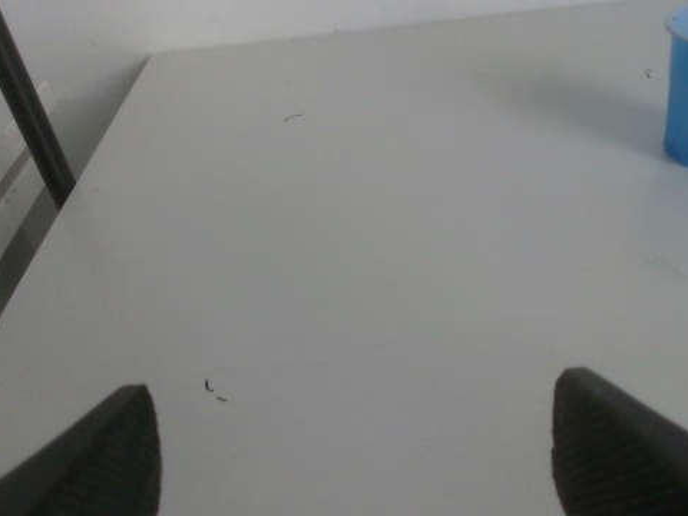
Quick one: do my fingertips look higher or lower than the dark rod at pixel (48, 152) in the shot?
lower

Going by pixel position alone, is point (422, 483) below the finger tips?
yes

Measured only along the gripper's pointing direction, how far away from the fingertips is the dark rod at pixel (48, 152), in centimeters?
33.3

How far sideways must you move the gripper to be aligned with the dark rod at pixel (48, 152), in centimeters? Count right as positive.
-19.7

